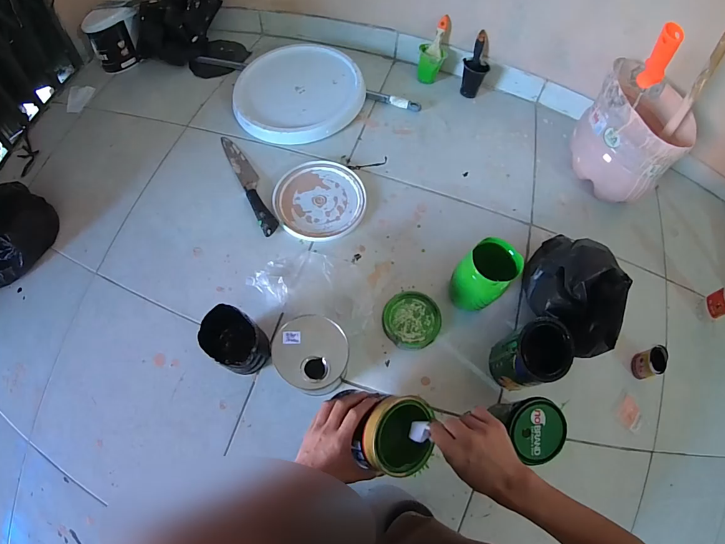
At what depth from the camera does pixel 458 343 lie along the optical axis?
64.4 cm

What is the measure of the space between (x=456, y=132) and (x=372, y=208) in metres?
0.287

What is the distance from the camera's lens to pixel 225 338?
1.950ft

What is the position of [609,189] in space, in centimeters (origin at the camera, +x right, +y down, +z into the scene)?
(55.8, -17.5, 72.1)

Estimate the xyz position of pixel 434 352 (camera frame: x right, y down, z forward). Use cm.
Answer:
(12.1, 13.6, 63.5)

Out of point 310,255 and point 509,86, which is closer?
point 310,255

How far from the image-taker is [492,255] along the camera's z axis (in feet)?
1.800

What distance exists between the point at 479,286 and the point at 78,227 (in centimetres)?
80.9

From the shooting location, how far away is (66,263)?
0.630m

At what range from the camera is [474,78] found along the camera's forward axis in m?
0.807

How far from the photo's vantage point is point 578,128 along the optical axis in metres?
0.721

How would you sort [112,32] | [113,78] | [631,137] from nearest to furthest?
[631,137] < [112,32] < [113,78]

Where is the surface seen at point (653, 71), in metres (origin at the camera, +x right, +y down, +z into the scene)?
(0.437, -0.285, 0.386)

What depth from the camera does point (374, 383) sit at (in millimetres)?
604

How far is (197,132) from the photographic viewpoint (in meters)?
0.779

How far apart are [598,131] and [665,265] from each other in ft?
1.235

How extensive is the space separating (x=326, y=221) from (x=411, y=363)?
29.8 centimetres

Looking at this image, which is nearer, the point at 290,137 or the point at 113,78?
the point at 290,137

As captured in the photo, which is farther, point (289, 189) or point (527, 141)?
point (527, 141)

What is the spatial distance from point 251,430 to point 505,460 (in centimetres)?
39.3

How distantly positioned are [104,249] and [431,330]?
25.74 inches

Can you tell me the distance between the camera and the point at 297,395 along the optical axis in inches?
23.40

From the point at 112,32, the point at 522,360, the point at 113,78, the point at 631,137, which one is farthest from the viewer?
the point at 113,78
